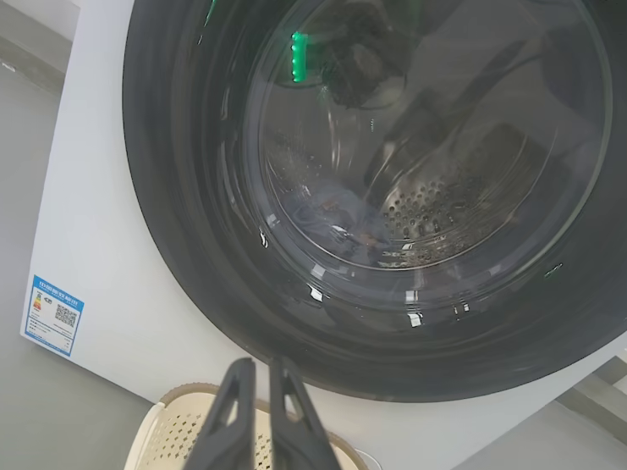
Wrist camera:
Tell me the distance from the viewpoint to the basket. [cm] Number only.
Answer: 50.8
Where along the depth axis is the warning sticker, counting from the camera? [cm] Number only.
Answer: 50.6
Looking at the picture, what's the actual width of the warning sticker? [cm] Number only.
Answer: 6.8
